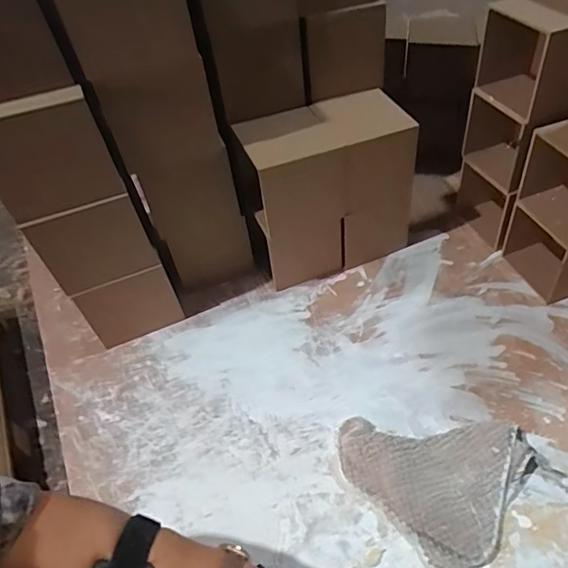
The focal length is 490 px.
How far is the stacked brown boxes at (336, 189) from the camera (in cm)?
70.1
